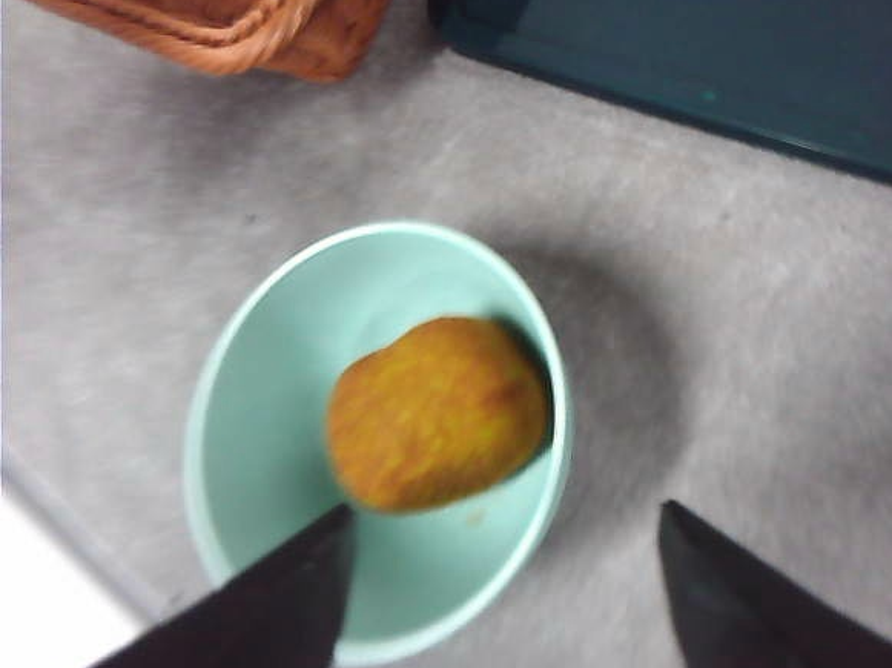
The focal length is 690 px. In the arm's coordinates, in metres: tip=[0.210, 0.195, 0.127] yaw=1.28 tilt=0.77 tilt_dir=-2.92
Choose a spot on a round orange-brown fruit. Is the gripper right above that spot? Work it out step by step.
Round orange-brown fruit: pixel (441, 410)
Where the gripper would land: (645, 541)
Error right in the image ≈ -0.046 m
Error up in the image ≈ 0.035 m
Image right, in the arm's axes = (cos(yaw), sin(yaw)) = (cos(1.28), sin(1.28)) = (0.287, 0.958)
Image up, in the arm's axes = (-sin(yaw), cos(yaw)) = (-0.958, 0.287)
Move = error right × image right + error up × image up = -0.046 × (0.287, 0.958) + 0.035 × (-0.958, 0.287) = (-0.047, -0.034) m
Target = tip + move = (0.210, 0.195) + (-0.047, -0.034) = (0.163, 0.161) m
Distance to move = √((-0.047)² + (-0.034)²) = 0.058 m
Lined up (within 0.02 m)? 0.058 ≥ 0.02, so no
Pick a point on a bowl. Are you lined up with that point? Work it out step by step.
Bowl: pixel (370, 283)
Where the gripper would land: (645, 541)
Error right in the image ≈ -0.076 m
Error up in the image ≈ 0.081 m
Image right, in the arm's axes = (cos(yaw), sin(yaw)) = (cos(1.28), sin(1.28)) = (0.287, 0.958)
Image up, in the arm's axes = (-sin(yaw), cos(yaw)) = (-0.958, 0.287)
Move = error right × image right + error up × image up = -0.076 × (0.287, 0.958) + 0.081 × (-0.958, 0.287) = (-0.099, -0.050) m
Target = tip + move = (0.210, 0.195) + (-0.099, -0.050) = (0.111, 0.145) m
Distance to move = √((-0.099)² + (-0.050)²) = 0.111 m
Lined up (within 0.02 m)? 0.111 ≥ 0.02, so no
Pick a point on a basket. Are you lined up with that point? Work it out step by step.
Basket: pixel (312, 37)
Where the gripper would land: (645, 541)
Error right in the image ≈ -0.105 m
Error up in the image ≈ 0.180 m
Image right, in the arm's axes = (cos(yaw), sin(yaw)) = (cos(1.28), sin(1.28)) = (0.287, 0.958)
Image up, in the arm's axes = (-sin(yaw), cos(yaw)) = (-0.958, 0.287)
Move = error right × image right + error up × image up = -0.105 × (0.287, 0.958) + 0.180 × (-0.958, 0.287) = (-0.203, -0.049) m
Target = tip + move = (0.210, 0.195) + (-0.203, -0.049) = (0.007, 0.146) m
Distance to move = √((-0.203)² + (-0.049)²) = 0.209 m
Lined up (within 0.02 m)? 0.209 ≥ 0.02, so no
